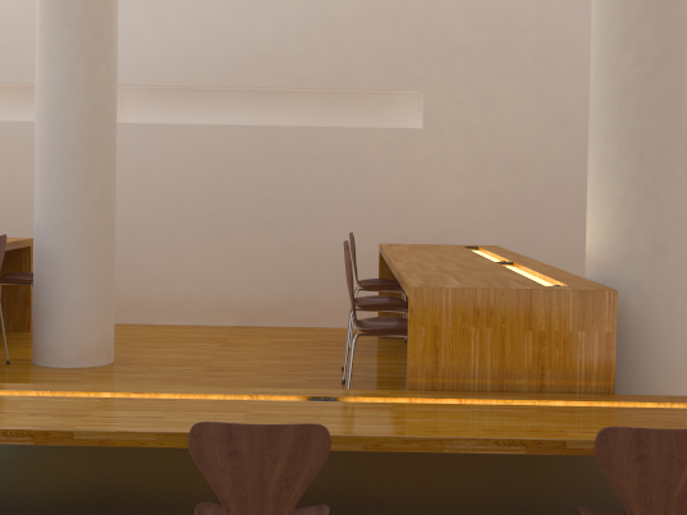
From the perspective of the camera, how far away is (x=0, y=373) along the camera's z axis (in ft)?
18.7

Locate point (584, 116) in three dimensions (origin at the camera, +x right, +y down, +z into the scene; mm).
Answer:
(1645, -964, 7746)

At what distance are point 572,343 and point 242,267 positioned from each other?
13.0 feet

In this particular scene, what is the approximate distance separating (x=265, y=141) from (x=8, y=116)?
1849 mm

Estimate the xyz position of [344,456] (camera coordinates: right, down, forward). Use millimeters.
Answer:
(4, 721, 4129)

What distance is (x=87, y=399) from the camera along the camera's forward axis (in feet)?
12.7

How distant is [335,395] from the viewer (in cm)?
402

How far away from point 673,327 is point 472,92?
3455 mm

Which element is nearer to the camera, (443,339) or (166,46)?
(443,339)

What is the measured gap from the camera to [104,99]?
233 inches

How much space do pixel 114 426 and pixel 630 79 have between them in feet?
8.12

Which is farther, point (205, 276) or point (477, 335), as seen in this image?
point (205, 276)

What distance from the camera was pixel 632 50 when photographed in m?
4.53

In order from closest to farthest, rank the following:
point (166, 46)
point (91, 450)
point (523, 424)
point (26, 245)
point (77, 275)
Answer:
point (523, 424), point (91, 450), point (77, 275), point (26, 245), point (166, 46)

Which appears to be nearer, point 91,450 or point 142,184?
point 91,450

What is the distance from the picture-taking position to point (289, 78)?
772cm

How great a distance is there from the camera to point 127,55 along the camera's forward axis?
25.3ft

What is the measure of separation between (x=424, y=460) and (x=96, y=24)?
10.0 feet

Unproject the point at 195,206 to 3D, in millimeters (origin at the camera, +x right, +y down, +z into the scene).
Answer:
(-1019, -352, 7774)

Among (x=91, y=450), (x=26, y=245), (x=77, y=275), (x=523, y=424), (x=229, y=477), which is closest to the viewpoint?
(x=229, y=477)

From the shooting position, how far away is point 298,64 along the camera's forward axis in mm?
7714

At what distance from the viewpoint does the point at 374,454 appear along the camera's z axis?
4129 millimetres

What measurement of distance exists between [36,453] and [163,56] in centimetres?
415
